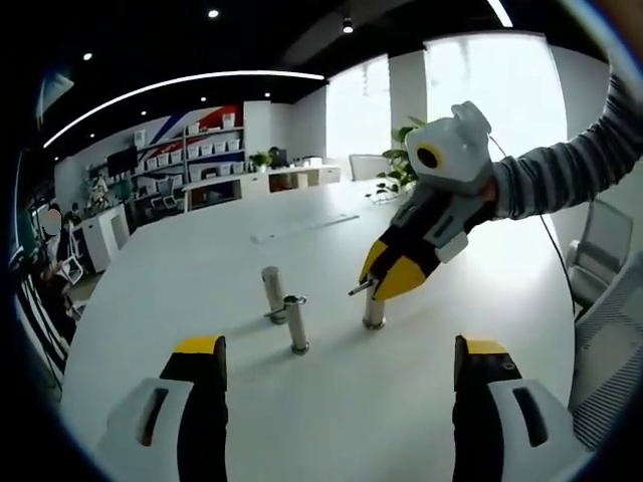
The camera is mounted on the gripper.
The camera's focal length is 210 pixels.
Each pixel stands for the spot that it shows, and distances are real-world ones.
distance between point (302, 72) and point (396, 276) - 4.9m.
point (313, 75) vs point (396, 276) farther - Point (313, 75).
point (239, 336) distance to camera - 0.2m.
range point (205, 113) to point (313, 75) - 2.9m.
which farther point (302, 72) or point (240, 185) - Point (302, 72).
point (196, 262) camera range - 0.4m.
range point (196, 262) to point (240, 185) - 2.6m.
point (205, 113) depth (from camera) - 3.8m.
